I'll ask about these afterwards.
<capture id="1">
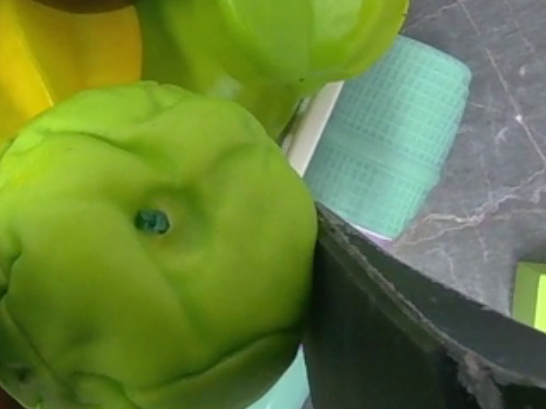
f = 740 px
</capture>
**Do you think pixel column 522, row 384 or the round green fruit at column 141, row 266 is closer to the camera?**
pixel column 522, row 384

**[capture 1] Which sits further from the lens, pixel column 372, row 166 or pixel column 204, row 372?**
pixel column 372, row 166

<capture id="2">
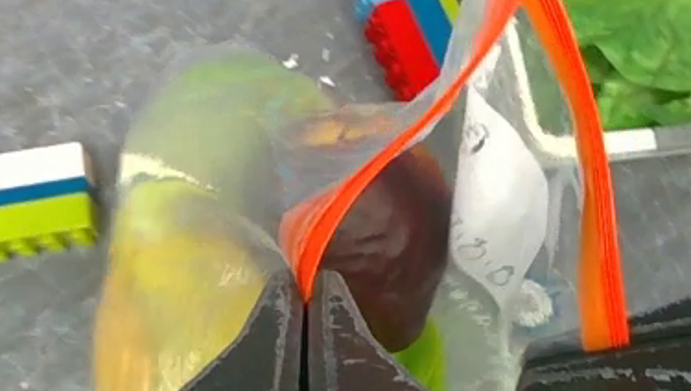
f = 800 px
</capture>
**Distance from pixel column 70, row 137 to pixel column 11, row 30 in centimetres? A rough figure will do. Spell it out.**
eight centimetres

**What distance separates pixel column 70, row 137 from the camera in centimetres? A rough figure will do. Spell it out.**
forty-six centimetres

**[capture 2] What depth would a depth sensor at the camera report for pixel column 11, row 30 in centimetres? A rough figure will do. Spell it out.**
forty-seven centimetres

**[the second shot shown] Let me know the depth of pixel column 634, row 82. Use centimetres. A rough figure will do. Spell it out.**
thirty-nine centimetres

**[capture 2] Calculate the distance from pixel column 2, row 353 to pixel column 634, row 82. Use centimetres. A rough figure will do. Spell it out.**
thirty-six centimetres

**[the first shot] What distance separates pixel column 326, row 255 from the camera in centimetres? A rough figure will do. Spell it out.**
twelve centimetres

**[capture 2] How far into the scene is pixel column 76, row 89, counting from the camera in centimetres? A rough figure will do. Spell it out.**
forty-seven centimetres

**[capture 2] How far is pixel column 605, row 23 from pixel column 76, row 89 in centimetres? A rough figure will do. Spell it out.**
thirty centimetres

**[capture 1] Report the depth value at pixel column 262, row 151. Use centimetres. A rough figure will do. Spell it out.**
thirteen centimetres

